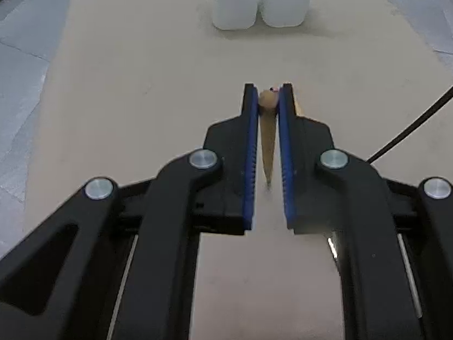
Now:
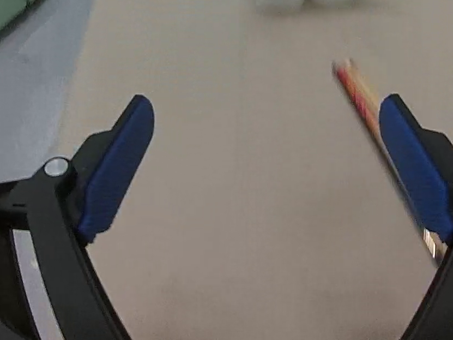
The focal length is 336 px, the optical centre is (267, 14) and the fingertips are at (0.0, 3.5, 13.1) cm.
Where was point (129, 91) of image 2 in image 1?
[94, 97]
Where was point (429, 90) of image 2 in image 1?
[358, 117]
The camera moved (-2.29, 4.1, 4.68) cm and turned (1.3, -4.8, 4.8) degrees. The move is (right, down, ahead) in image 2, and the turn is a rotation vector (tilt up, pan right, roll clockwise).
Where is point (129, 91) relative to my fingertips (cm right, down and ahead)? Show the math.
In image 1: (94, 97)
Lens distortion: too large to triangulate
Depth by eye ≈ 32.6 cm
Right of the camera ≈ -14.5 cm
Down from the camera ≈ 8.1 cm
From the fingertips = (right, down, depth) − fingertips = (-14.5, 8.1, 32.6) − (0.0, 3.5, 13.1) = (-14.5, 4.6, 19.5) cm
If I closed now, would that point be between the fingertips? no
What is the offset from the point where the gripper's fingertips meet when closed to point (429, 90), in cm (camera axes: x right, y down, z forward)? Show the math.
In image 1: (358, 117)
Lens distortion: too large to triangulate
Depth by eye ≈ 31.9 cm
Right of the camera ≈ 17.2 cm
Down from the camera ≈ 8.1 cm
From the fingertips = (right, down, depth) − fingertips = (17.2, 8.1, 31.9) − (0.0, 3.5, 13.1) = (17.2, 4.6, 18.8) cm
If I closed now, would that point be between the fingertips? no
